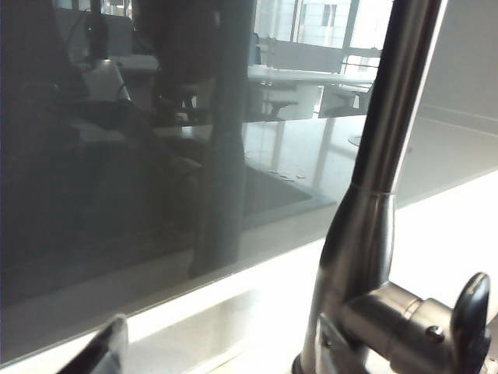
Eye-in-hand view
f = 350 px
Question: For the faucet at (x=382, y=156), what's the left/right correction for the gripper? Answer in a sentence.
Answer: Measured left/right from the fingertips, the faucet at (x=382, y=156) sits 7.2 centimeters right.

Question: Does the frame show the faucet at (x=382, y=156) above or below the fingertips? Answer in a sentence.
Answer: The faucet at (x=382, y=156) appears above the fingertips in the frame.

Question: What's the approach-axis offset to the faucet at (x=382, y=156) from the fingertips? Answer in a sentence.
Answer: The forward distance from the fingertips along the tool axis to the faucet at (x=382, y=156) is 9.9 centimeters.

